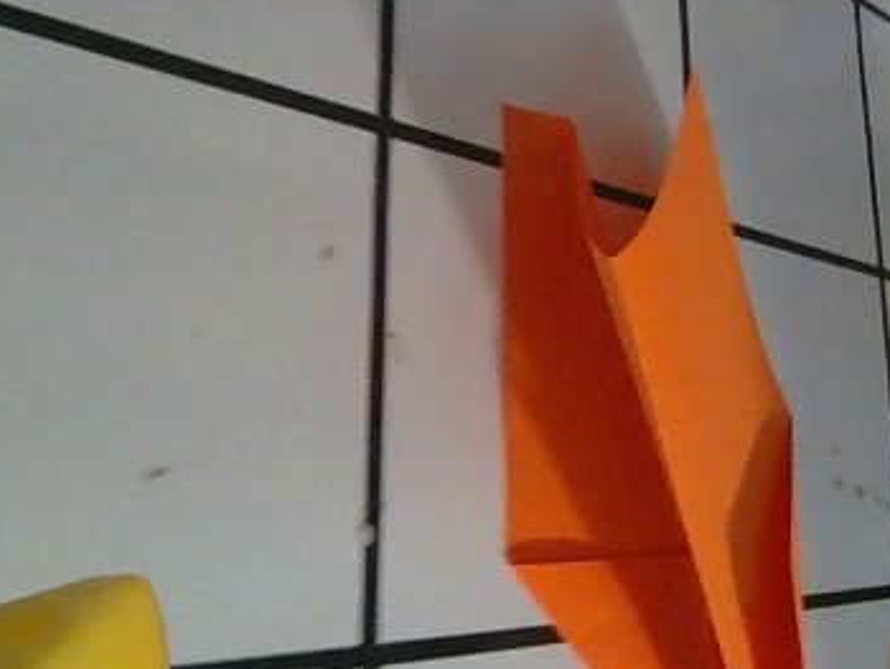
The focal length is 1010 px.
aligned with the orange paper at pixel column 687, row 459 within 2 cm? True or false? false
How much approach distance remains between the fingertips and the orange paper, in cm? ~9.4 cm
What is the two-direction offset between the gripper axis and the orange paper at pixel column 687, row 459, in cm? 3.3 cm to the right, 5.2 cm down
